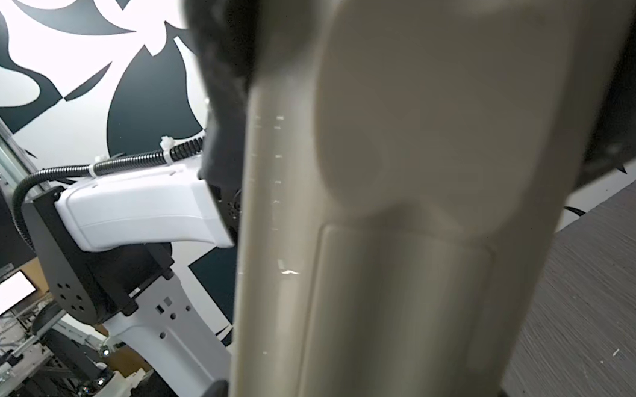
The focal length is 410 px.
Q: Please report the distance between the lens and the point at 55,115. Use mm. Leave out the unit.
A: 718
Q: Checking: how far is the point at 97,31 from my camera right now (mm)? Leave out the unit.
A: 674
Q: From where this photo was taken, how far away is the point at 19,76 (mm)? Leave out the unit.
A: 703
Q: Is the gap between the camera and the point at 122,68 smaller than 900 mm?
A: Yes.
